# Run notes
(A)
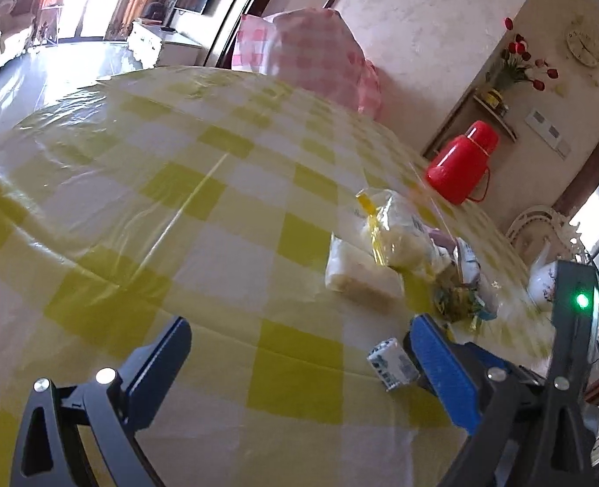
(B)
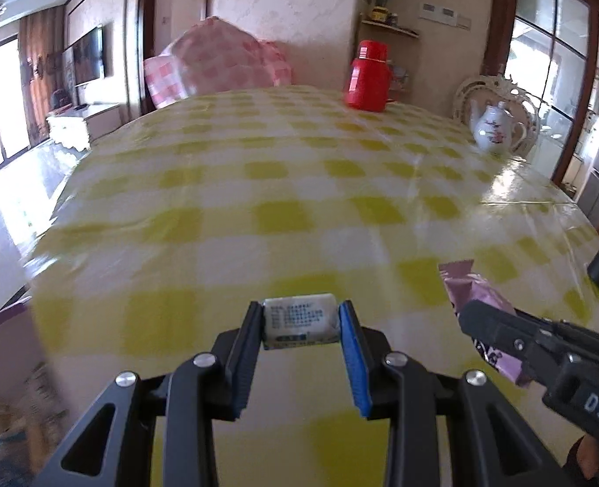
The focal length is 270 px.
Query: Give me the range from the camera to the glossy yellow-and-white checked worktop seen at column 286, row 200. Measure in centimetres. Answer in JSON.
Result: {"value_cm": 30.0}
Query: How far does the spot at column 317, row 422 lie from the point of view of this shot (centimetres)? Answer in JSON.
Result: {"value_cm": 12.9}
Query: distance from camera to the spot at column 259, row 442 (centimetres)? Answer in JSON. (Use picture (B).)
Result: {"value_cm": 11.7}
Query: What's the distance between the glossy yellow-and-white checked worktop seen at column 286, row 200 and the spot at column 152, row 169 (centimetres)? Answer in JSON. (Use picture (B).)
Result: {"value_cm": 20.9}
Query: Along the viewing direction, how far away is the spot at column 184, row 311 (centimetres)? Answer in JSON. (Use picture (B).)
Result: {"value_cm": 17.7}
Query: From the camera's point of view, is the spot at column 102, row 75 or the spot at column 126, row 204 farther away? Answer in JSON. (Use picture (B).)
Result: {"value": "spot at column 102, row 75"}
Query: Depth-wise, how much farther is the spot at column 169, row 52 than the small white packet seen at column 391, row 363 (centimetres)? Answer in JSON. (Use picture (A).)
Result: {"value_cm": 183.3}
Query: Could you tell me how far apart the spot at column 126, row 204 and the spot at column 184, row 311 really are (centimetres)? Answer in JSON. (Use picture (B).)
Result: {"value_cm": 17.9}
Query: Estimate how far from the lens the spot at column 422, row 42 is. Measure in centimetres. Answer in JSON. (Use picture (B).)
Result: {"value_cm": 112.9}
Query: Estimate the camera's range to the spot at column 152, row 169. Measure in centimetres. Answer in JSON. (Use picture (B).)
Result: {"value_cm": 33.9}
